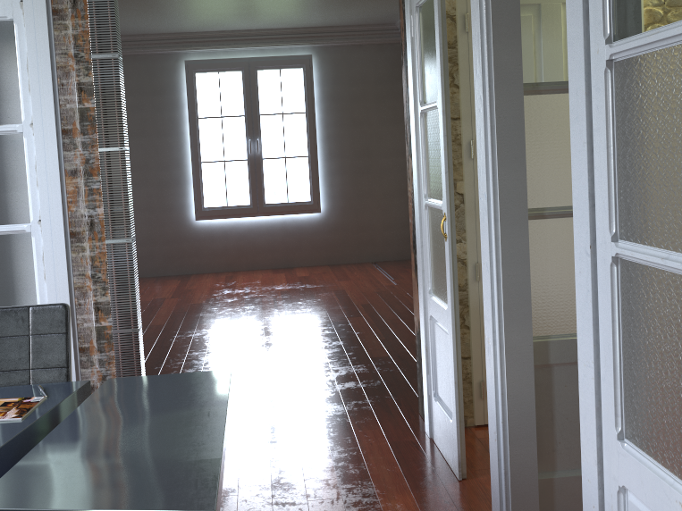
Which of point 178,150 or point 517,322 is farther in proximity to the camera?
point 178,150

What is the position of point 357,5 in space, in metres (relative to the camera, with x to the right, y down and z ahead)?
(0.18, -2.70, 8.44)

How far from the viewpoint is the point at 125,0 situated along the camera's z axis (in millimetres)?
7446

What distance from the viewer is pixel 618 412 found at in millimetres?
1828

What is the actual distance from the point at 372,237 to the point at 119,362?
6.92 meters

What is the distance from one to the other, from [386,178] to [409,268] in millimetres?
1330

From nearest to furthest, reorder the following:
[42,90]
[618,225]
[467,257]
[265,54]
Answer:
1. [618,225]
2. [42,90]
3. [467,257]
4. [265,54]

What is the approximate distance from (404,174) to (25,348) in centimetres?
767

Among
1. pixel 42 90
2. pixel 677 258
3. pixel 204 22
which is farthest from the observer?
pixel 204 22

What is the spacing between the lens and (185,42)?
960cm

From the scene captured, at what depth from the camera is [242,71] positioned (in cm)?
968

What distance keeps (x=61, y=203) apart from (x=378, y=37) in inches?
281

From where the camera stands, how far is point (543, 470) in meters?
2.88

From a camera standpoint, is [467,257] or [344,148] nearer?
[467,257]

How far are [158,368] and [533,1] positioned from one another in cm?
380

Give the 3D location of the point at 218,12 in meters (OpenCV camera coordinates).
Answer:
(-1.32, -2.61, 8.37)

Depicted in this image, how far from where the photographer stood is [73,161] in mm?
3377

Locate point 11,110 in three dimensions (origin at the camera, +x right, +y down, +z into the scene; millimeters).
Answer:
(-1556, -685, 3668)

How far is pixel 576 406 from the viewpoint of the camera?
2.87 m

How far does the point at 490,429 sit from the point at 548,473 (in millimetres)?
275

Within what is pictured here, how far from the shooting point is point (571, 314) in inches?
111

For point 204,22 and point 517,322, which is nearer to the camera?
point 517,322

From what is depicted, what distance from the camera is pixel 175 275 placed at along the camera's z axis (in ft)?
32.7
